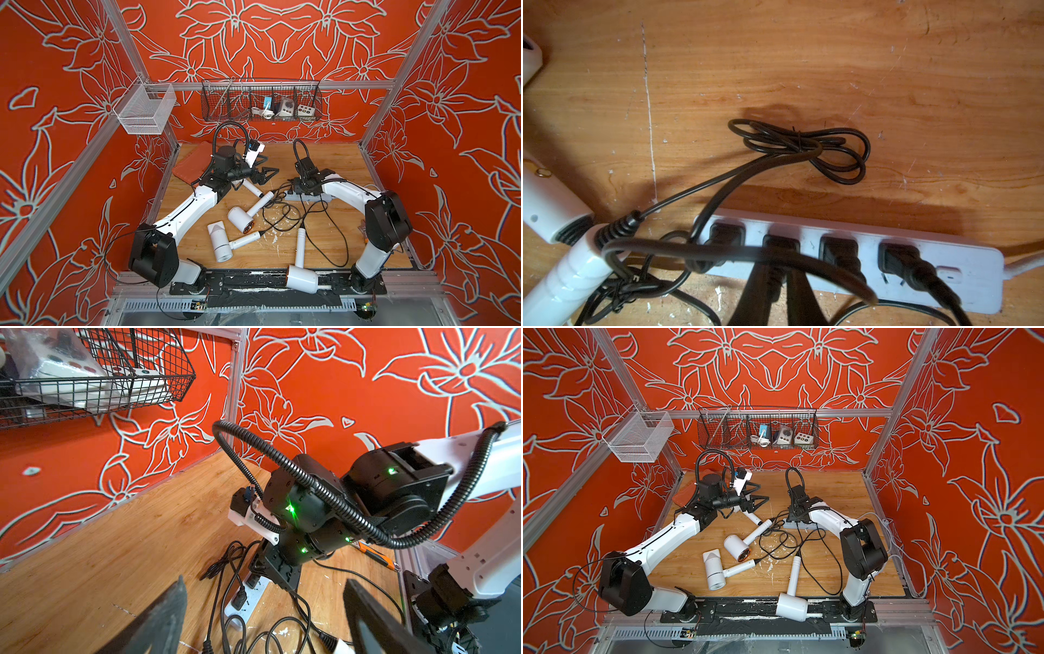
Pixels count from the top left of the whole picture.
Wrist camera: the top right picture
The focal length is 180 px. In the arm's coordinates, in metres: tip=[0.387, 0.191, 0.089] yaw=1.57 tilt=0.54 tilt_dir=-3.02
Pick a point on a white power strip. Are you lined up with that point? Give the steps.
White power strip: at (974, 262)
Going straight down, the gripper lands at: (783, 237)
Offset right in the picture ≈ 0.135 m
Offset up in the picture ≈ -0.015 m
Picture right, in the arm's axes = (cos(yaw), sin(yaw)) = (cos(1.57), sin(1.57)) = (0.001, 1.000)
Picture up, in the arm's axes = (-sin(yaw), cos(yaw)) = (-1.000, 0.001)
Move = offset right × picture right + offset up × picture up = 0.135 × (0.001, 1.000) + (-0.015) × (-1.000, 0.001) = (0.015, 0.135) m
New position = tip + move = (0.387, 0.191) + (0.015, 0.135) = (0.402, 0.326) m
Distance to move = √(0.015² + 0.135²) = 0.136 m
Lined up (within 0.02 m)? 0.136 ≥ 0.02, so no
